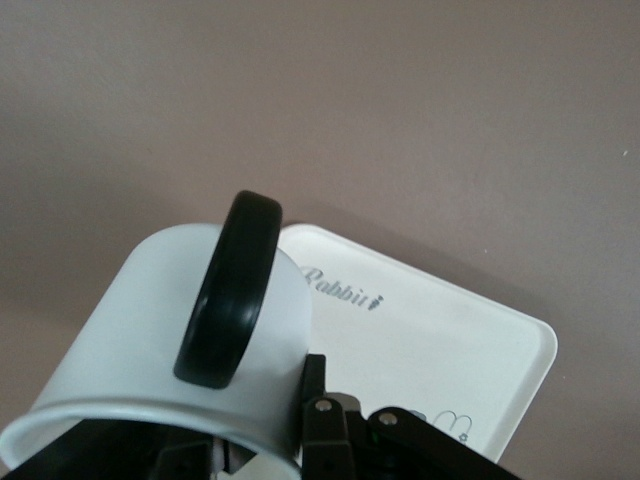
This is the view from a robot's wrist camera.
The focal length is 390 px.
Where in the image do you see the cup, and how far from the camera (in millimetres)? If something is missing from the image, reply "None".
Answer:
(151,320), 110mm
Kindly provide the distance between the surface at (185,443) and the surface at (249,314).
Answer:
around 39mm
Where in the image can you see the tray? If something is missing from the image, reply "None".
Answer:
(430,341)
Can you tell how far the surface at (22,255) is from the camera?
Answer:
around 300mm
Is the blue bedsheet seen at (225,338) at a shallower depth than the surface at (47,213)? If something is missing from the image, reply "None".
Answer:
None
